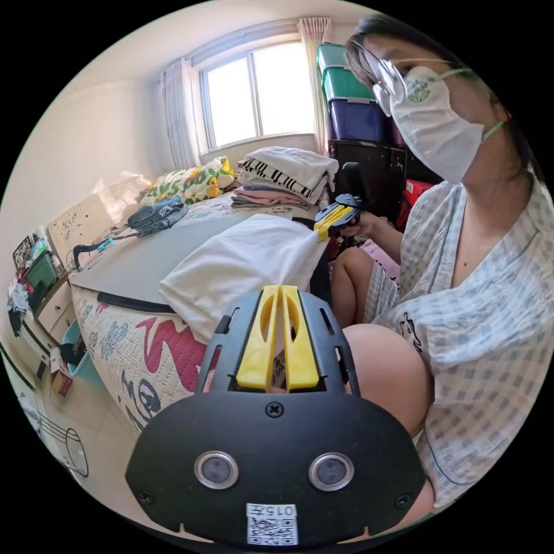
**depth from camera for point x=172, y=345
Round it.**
8 inches

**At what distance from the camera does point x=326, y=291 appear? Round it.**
14 inches

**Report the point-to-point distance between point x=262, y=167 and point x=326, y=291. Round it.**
30 inches

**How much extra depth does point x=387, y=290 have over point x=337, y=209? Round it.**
11 inches

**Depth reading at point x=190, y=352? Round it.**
8 inches

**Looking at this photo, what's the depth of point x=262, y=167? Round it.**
29 inches

